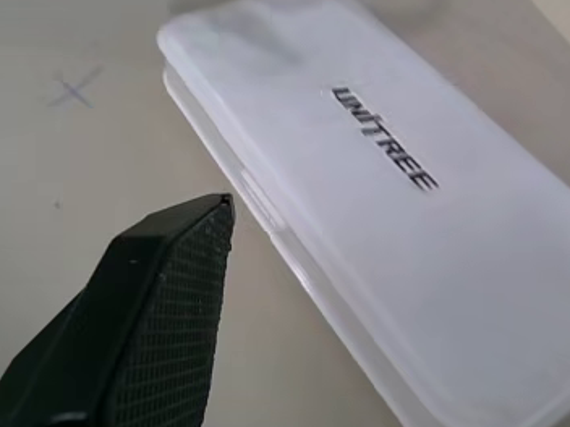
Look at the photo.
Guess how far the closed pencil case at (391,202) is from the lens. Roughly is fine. That's 0.20 meters.
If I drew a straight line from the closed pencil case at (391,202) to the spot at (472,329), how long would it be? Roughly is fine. About 0.05 meters apart.
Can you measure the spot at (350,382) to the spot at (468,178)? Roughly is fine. roughly 0.08 meters
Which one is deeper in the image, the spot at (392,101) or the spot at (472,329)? Probably the spot at (392,101).
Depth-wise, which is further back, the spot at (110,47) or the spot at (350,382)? The spot at (110,47) is the farther one.
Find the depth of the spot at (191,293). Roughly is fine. Depth: 0.08 meters.
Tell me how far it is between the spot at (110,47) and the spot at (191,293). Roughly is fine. 0.22 meters or so.
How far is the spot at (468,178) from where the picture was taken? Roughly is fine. It's roughly 0.21 meters from the lens.
